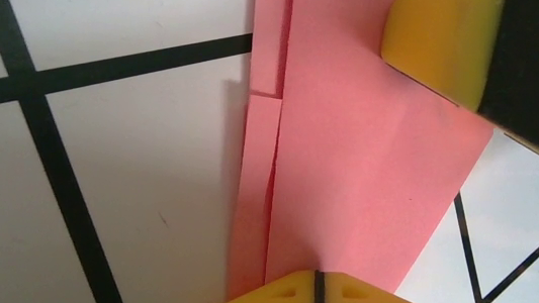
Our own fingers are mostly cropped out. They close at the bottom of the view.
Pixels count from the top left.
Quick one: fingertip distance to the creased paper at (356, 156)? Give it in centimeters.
3.3
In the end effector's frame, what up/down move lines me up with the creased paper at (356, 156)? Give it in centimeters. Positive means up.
2.7
